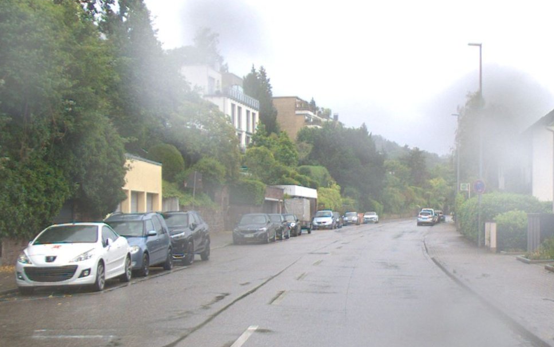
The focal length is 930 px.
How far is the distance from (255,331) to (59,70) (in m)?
14.5

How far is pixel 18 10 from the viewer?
81.9ft

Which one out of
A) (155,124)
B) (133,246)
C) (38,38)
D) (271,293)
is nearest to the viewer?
(271,293)

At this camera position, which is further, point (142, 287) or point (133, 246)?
point (133, 246)

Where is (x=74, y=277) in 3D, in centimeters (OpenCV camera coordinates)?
(-412, 203, 1931)

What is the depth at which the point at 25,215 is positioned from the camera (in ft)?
90.0

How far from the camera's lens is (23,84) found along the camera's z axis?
24169 mm

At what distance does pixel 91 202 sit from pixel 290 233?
2304cm

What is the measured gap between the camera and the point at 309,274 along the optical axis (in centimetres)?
2353

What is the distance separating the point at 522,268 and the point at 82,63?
14.4 meters

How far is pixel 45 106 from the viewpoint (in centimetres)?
2647

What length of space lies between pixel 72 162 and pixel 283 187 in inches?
1957

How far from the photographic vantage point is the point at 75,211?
1337 inches

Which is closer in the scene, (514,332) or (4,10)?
(514,332)

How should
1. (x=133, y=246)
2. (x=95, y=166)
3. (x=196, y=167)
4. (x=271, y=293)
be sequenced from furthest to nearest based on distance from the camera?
(x=196, y=167), (x=95, y=166), (x=133, y=246), (x=271, y=293)

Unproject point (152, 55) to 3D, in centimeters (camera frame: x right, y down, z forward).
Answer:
(-875, -795, 6712)

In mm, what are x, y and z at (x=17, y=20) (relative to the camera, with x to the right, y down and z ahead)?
(-6698, -3759, 24980)

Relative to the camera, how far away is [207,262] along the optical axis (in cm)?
2975

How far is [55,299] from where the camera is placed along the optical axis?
19.2 m

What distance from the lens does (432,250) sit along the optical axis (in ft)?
120

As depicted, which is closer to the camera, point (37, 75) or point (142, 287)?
point (142, 287)

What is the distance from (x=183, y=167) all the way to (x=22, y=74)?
33.4m

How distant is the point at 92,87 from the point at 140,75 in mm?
26437
